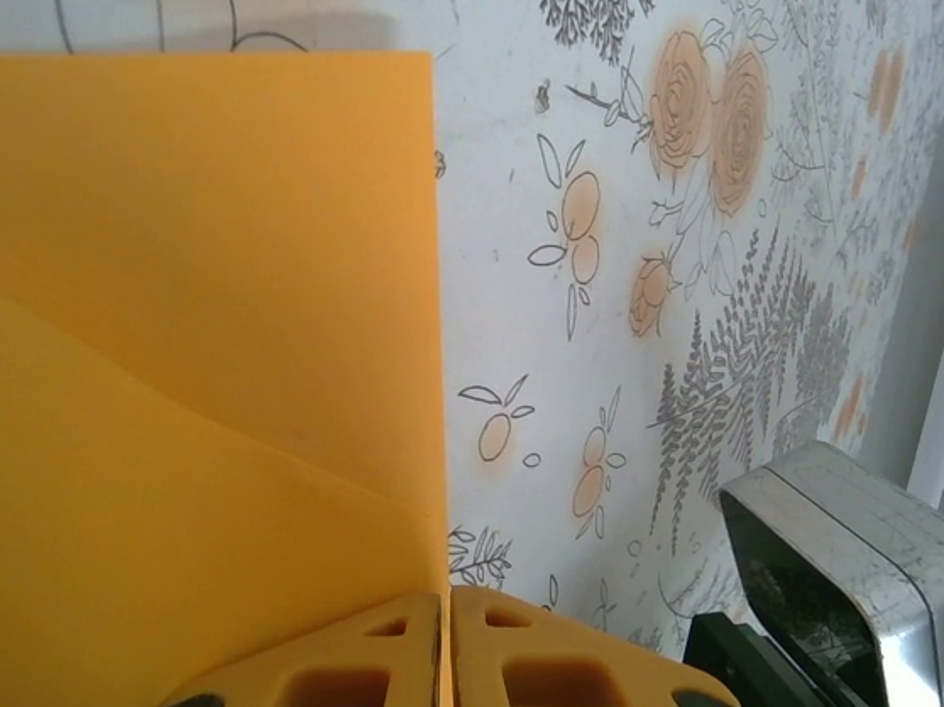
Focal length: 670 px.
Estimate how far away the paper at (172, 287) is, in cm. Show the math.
Real size ≈ 5.8 cm
Endpoints: (172, 59), (174, 691)
Size in the image = √((174 − 172)² + (691 − 59)²) = 632 px
Depth = focal length × real size ÷ size in the image = 670 × 5.8 ÷ 632 = 6.1 cm
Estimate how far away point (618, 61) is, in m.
0.113
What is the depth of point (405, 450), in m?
0.083
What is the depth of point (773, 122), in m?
0.185
